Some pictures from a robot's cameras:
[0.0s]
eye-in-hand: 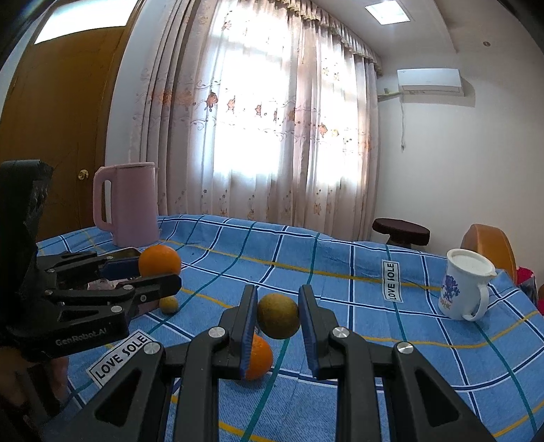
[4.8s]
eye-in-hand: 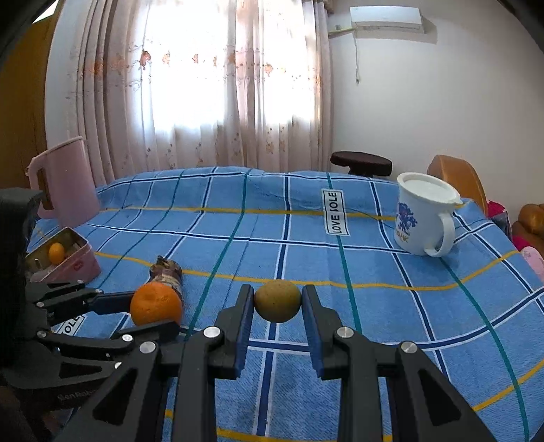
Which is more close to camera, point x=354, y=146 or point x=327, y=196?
Point x=327, y=196.

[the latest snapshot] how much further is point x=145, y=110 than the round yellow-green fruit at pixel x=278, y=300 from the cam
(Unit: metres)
Around 0.79 m.

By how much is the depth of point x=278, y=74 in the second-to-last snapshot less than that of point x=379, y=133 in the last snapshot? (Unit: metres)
0.69 m.

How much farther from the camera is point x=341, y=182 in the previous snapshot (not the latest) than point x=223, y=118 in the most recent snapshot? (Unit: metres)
0.69 m.

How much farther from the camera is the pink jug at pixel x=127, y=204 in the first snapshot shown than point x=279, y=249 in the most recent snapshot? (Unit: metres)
0.17 m.

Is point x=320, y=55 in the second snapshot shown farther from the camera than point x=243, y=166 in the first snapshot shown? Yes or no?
Yes.

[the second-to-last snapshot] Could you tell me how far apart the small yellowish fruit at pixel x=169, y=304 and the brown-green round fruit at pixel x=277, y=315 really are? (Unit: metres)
Around 0.21 m.

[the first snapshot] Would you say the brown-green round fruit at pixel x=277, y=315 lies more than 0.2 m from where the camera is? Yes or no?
No.

